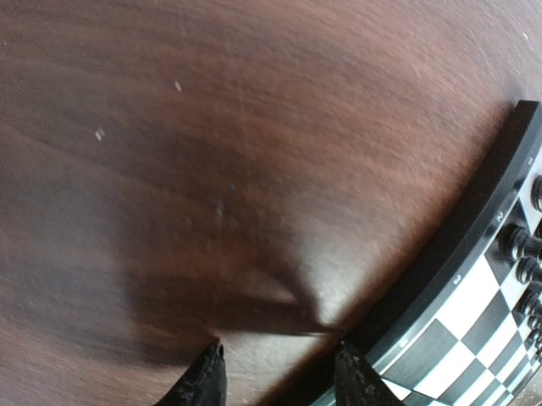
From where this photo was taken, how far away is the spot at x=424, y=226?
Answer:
About 4.0 inches.
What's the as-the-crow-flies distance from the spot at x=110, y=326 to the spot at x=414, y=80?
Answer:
Estimated: 5.3 inches.
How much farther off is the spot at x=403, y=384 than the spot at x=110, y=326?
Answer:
The spot at x=403, y=384 is 1.2 inches farther back.
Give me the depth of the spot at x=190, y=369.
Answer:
About 2.9 inches.
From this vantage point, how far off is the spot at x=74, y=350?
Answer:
About 3.1 inches from the camera.
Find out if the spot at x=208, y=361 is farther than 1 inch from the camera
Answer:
yes
